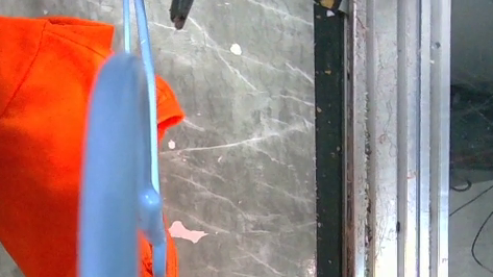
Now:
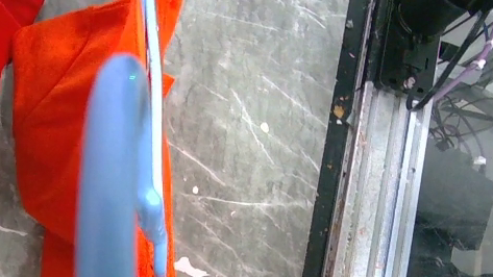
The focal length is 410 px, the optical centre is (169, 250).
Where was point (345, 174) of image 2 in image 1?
[349, 75]
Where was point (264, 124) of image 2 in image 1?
[234, 45]
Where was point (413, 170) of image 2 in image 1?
[437, 45]
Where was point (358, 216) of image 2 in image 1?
[373, 122]
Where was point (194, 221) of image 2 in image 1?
[178, 179]
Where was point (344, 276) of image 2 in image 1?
[369, 197]
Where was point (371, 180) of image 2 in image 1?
[383, 74]
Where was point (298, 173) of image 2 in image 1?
[288, 91]
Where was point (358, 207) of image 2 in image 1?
[371, 112]
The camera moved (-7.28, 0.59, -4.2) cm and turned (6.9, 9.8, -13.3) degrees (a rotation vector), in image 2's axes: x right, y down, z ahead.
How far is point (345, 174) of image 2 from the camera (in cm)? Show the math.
Same point in image 1: (349, 75)
Lens distortion: small
With the camera's turn undone = (349, 75) rotated by (-6.9, -9.8, 13.3) degrees = (292, 173)
Disparity in x = 292 - 345 = -53 px
Pixels from centre = 292 - 169 = 123 px
Depth = (focal length * move right - pixels from centre * move ahead) / disparity = (410 * (-7.28) - 123 * (-4.2)) / (-53) = (-2984.8 - (-516.6)) / (-53) = -2468.2 / (-53) = 46.6 cm
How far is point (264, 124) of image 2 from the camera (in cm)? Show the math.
Same point in image 1: (234, 45)
Lens distortion: small
With the camera's turn undone = (234, 45) rotated by (-6.9, -9.8, 13.3) degrees = (199, 117)
Disparity in x = 199 - 264 = -65 px
Pixels from centre = 199 - 169 = 30 px
Depth = (focal length * move right - pixels from centre * move ahead) / disparity = (410 * (-7.28) - 30 * (-4.2)) / (-65) = (-2984.8 - (-126)) / (-65) = -2858.8 / (-65) = 44.0 cm
